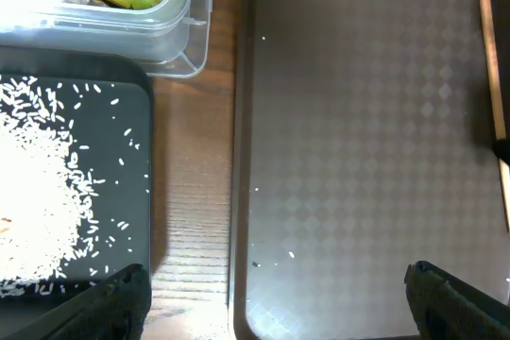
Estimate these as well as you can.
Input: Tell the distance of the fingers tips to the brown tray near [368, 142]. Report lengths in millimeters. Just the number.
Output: 208
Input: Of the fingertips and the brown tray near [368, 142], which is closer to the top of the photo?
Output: the brown tray near [368, 142]
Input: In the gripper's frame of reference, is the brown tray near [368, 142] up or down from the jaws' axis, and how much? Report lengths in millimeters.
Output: down 26
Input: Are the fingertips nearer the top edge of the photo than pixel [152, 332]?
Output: yes
